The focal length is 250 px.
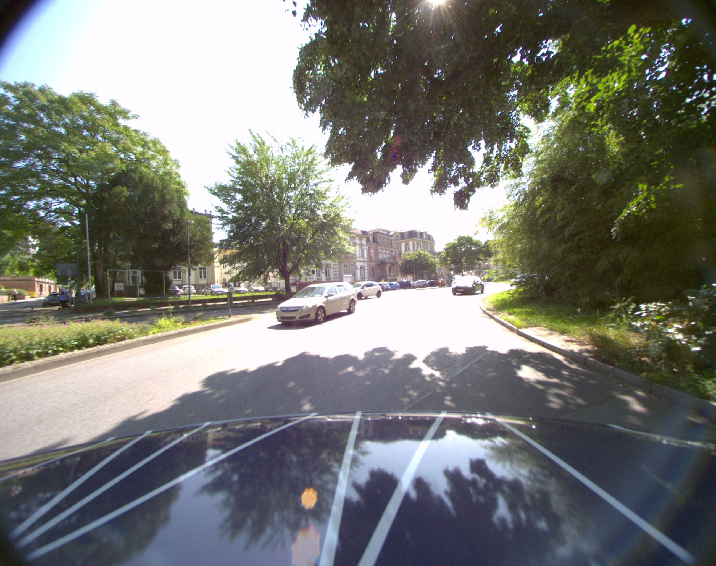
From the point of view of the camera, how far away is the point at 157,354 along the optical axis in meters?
6.39

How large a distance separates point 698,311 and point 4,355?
11568mm

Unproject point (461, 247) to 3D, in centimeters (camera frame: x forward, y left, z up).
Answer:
(4925, -1997, 746)

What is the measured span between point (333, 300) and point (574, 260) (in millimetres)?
8411

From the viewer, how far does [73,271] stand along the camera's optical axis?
21138mm

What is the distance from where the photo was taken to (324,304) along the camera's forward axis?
9.57m

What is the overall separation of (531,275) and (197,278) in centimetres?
4730

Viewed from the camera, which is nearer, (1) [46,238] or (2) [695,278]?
(2) [695,278]

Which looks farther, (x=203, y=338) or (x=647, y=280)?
(x=203, y=338)

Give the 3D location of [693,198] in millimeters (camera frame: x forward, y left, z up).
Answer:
(6376, -8478, 2223)

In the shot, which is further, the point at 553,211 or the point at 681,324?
the point at 553,211

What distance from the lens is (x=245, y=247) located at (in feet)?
74.5

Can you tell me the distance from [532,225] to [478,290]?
11680 millimetres

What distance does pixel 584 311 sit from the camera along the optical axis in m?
7.90

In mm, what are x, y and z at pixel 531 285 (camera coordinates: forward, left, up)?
(11240, -7679, -9)

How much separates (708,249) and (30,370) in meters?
15.0

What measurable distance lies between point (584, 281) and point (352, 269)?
1725 inches

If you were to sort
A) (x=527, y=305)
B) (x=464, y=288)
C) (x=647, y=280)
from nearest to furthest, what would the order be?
(x=647, y=280) < (x=527, y=305) < (x=464, y=288)

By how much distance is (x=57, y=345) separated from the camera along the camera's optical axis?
18.2ft

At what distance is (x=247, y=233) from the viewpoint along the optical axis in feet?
62.2

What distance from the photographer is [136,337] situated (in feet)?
23.9

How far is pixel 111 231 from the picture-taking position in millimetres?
22658

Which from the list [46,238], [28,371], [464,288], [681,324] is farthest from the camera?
[46,238]
